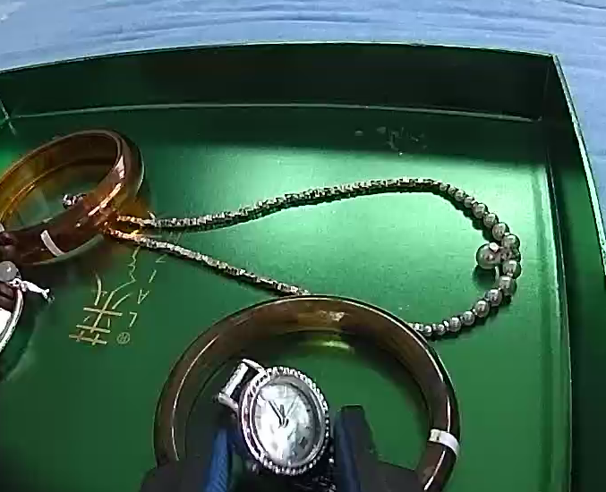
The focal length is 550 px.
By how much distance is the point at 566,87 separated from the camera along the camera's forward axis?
0.596ft

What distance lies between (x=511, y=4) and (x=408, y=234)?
0.827 feet

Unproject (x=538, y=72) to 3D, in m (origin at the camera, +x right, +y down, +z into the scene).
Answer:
(0.096, -0.072, 0.204)

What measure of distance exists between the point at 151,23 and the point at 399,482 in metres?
0.37

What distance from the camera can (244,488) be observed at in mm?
124

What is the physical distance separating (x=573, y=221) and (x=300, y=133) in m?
0.12

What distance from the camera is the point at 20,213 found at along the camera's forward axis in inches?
8.52

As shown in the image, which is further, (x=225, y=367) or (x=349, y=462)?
(x=225, y=367)

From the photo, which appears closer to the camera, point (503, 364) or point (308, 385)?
point (308, 385)

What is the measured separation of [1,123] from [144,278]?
7.15 inches

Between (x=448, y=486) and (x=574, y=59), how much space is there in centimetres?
25.2

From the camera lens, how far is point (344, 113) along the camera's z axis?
23.7cm

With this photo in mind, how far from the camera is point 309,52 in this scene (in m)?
0.23

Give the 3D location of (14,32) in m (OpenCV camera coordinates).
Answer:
(-0.260, -0.199, 0.429)

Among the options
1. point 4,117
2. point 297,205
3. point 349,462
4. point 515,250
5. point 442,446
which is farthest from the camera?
point 4,117

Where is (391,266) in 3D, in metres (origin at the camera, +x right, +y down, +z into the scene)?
(0.028, 0.006, 0.175)

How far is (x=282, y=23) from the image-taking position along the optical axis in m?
0.34

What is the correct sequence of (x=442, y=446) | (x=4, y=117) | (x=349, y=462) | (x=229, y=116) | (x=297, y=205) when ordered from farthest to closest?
(x=4, y=117), (x=229, y=116), (x=297, y=205), (x=442, y=446), (x=349, y=462)

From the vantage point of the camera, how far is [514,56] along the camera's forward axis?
20.4 centimetres

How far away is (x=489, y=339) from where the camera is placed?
15.1cm

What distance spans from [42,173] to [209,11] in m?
0.20

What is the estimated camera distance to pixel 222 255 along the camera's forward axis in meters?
0.19

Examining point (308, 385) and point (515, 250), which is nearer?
point (308, 385)
